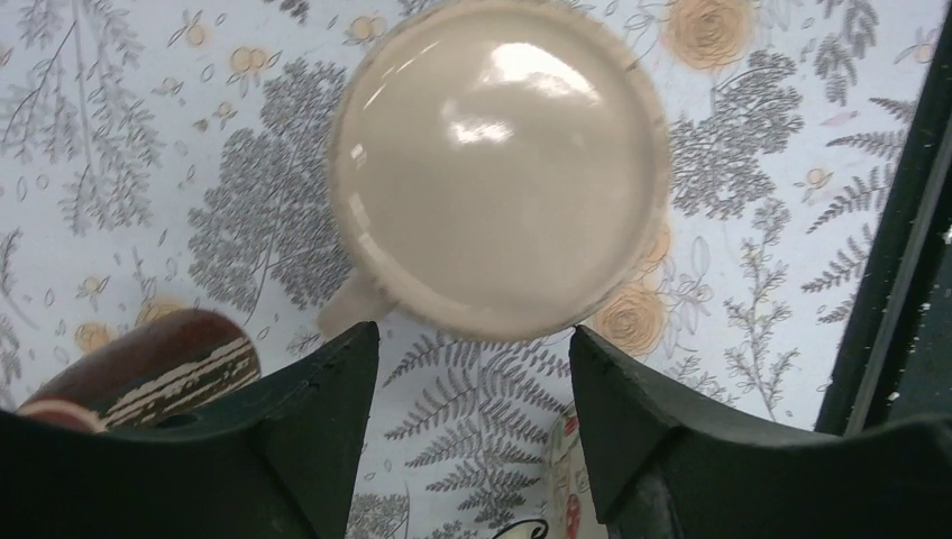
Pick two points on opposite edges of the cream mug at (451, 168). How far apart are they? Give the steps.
Actual span ≈ 7.1 cm
Edge pixels: (329, 167), (668, 172)
Span in pixels = √((668 − 329)² + (172 − 167)²) = 339 px
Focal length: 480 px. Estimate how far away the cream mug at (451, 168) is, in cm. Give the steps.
Distance = focal length × actual span / span in pixels = 480 × 7.1 / 339 = 10.1 cm
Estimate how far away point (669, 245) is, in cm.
24.2
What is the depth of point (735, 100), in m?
0.231
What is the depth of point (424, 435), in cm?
25.8
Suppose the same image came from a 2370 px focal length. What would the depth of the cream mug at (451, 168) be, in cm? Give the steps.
Distance = focal length × actual span / span in pixels = 2370 × 7.1 / 339 = 49.6 cm
